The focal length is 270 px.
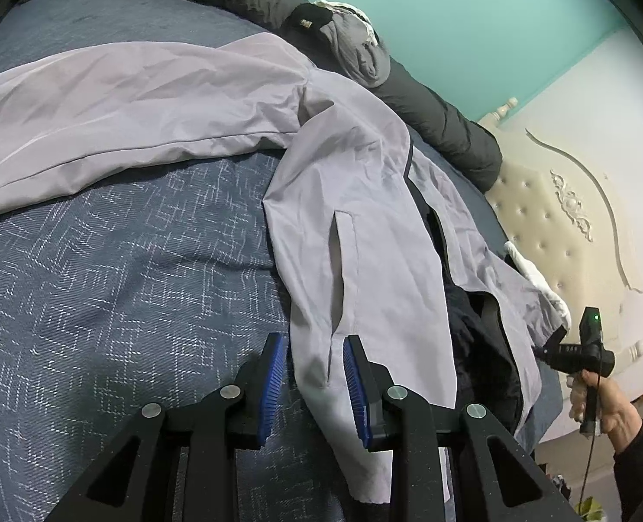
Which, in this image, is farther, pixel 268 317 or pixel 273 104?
pixel 273 104

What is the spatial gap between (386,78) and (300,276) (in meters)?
0.861

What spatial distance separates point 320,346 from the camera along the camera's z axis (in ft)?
0.476

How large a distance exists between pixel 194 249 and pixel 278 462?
0.128 meters

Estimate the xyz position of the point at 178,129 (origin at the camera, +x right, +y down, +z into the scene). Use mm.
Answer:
(-97, -91, 145)

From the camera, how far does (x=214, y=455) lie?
4.6 cm

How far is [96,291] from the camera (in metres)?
0.090

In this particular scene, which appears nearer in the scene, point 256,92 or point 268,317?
point 268,317

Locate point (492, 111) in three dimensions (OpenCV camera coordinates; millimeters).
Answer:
(957, -825, 1058)

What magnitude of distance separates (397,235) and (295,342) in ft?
0.426

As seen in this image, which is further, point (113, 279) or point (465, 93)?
point (465, 93)

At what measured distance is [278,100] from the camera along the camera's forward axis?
0.662 ft

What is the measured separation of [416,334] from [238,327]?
11.8cm

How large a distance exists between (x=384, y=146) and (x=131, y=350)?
0.322 m

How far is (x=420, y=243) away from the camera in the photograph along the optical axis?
0.740 feet

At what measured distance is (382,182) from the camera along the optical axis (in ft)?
0.882

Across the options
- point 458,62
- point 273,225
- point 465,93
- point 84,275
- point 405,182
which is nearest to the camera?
point 84,275

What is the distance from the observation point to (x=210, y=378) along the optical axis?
0.362ft

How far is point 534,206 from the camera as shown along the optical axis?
86.5 centimetres

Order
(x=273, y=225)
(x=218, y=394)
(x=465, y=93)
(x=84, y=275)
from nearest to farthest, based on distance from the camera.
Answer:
1. (x=218, y=394)
2. (x=84, y=275)
3. (x=273, y=225)
4. (x=465, y=93)

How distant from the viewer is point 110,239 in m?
0.106

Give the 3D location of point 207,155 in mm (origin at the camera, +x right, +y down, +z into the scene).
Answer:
(-81, -76, 166)

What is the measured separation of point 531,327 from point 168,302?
2.506 feet
